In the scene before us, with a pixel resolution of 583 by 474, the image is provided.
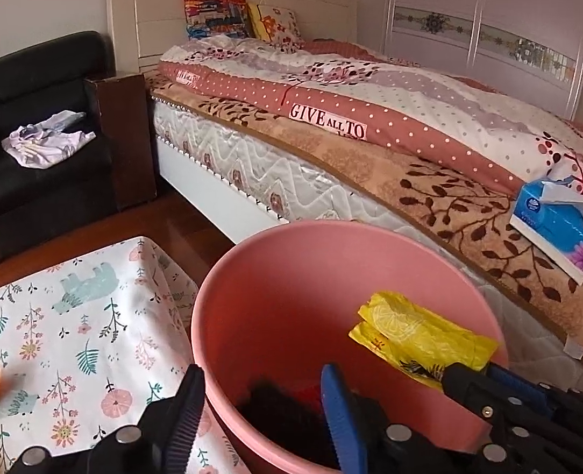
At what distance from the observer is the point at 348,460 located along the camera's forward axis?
0.073 metres

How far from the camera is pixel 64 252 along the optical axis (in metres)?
1.007

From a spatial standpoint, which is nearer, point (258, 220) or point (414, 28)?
point (258, 220)

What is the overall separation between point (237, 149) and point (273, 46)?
1.056 metres

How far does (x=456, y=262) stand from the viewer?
42.5cm

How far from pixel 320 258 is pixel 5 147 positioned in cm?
132.3

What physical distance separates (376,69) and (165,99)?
0.686 m

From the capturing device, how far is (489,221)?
1.299 feet

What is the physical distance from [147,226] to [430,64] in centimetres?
259.5

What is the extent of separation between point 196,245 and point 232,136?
45.5 cm

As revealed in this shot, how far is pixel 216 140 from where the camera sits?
0.840m

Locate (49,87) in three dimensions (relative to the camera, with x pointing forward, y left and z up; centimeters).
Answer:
(112.9, 108.4, 75.6)

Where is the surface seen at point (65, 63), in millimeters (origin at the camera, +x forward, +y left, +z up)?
(1149, 1028, 887)

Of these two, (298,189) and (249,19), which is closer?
(298,189)

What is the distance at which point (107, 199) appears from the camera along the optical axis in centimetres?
114.3

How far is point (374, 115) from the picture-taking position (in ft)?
1.734

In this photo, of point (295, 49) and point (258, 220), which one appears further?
point (295, 49)

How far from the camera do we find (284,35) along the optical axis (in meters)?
1.717

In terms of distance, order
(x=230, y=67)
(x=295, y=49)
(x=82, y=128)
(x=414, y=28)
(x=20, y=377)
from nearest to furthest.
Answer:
(x=20, y=377)
(x=230, y=67)
(x=82, y=128)
(x=295, y=49)
(x=414, y=28)

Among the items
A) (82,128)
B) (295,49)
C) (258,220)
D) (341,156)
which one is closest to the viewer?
(341,156)

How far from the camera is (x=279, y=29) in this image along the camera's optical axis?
66.98 inches

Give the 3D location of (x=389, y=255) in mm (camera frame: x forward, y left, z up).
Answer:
(298, -91, -15)

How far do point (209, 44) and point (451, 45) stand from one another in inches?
80.26
